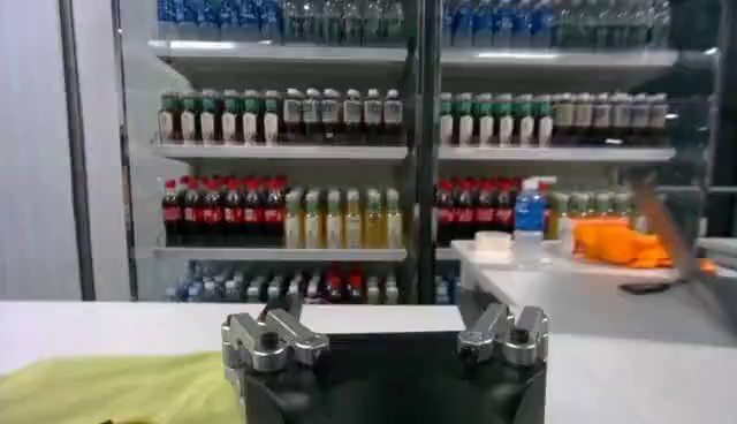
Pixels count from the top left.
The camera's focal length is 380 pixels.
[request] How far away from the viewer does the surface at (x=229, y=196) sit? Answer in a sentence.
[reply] The surface at (x=229, y=196) sits 53 inches from the camera.
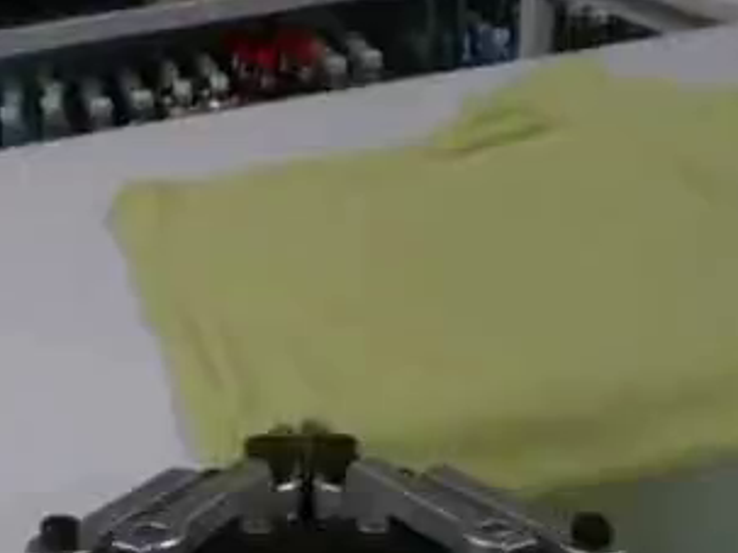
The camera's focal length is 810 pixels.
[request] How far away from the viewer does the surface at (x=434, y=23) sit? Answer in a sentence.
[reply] The surface at (x=434, y=23) sits 54 inches from the camera.
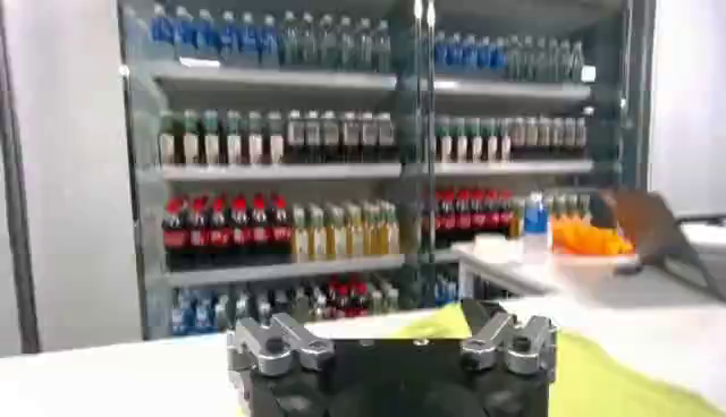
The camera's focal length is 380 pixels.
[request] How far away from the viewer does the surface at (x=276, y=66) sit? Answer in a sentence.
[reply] The surface at (x=276, y=66) sits 55 inches from the camera.
